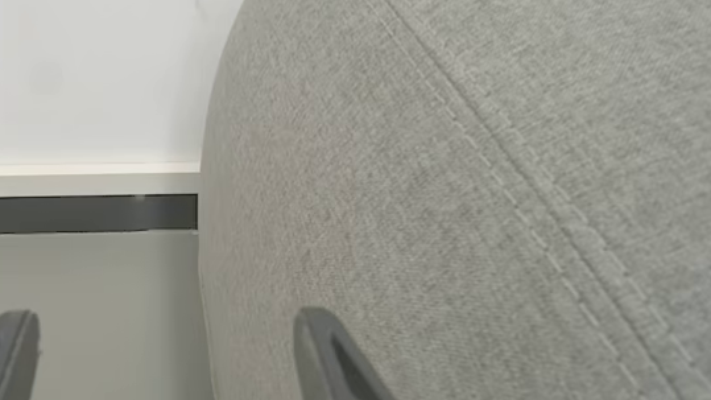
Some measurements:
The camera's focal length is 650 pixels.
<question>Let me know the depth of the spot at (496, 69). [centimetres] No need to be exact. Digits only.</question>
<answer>17</answer>
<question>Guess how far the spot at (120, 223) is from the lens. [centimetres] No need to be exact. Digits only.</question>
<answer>54</answer>
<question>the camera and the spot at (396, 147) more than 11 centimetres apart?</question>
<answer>yes</answer>
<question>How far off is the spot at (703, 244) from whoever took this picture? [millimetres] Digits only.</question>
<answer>123</answer>
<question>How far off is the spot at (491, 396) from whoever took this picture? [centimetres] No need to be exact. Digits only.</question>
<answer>12</answer>
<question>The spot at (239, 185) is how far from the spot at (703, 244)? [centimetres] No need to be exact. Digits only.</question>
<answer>17</answer>
